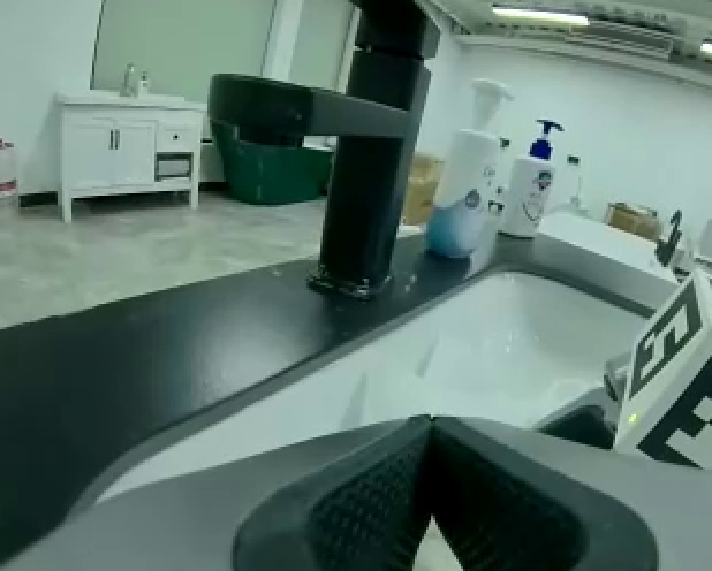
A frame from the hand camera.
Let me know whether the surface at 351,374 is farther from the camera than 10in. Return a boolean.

False

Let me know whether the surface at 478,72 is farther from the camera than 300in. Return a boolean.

False

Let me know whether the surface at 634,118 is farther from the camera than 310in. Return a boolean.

False

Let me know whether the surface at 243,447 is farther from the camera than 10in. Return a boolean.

False

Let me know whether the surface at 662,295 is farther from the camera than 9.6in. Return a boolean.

True

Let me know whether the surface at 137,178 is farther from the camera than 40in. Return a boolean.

True

